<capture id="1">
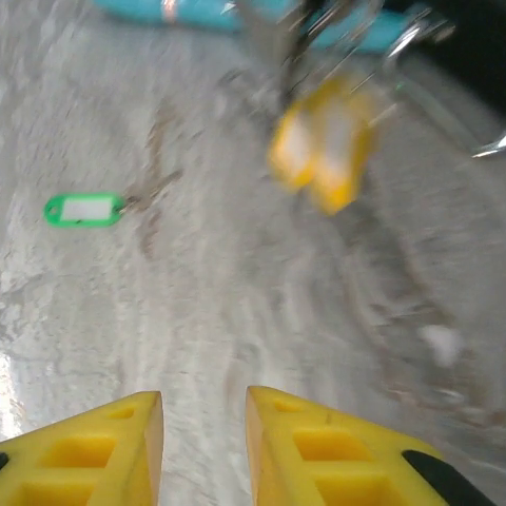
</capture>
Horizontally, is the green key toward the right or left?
Left
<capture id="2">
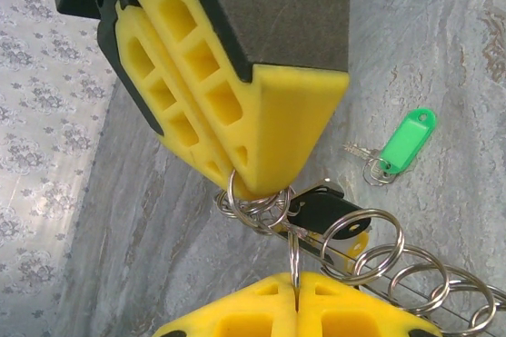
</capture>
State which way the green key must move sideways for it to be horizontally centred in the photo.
Left
